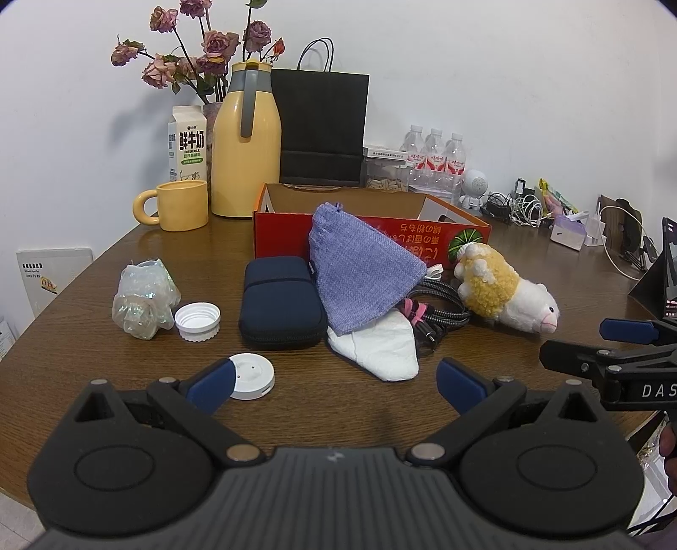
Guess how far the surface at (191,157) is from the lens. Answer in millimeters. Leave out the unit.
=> 590
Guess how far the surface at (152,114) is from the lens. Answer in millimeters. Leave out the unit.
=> 662
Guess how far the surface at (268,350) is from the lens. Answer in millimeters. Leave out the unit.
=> 245
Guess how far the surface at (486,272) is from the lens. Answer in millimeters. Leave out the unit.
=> 282
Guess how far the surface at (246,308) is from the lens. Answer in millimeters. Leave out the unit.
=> 258
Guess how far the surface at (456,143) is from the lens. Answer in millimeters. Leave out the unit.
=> 788
